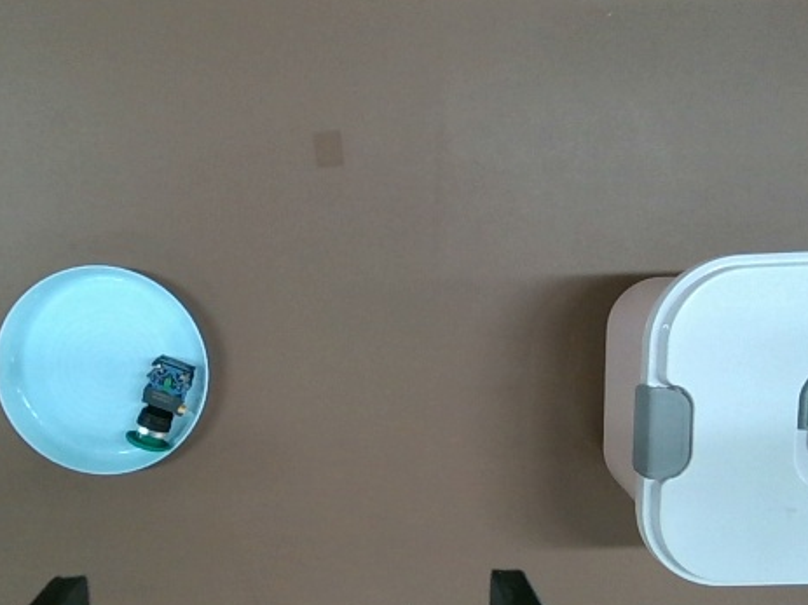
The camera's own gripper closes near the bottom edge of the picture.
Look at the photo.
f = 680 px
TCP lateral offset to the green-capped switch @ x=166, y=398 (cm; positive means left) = 14
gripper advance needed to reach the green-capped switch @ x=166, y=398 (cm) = 41
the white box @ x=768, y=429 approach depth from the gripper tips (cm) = 29
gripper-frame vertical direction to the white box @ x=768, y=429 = down
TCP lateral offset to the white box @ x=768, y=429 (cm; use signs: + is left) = -30
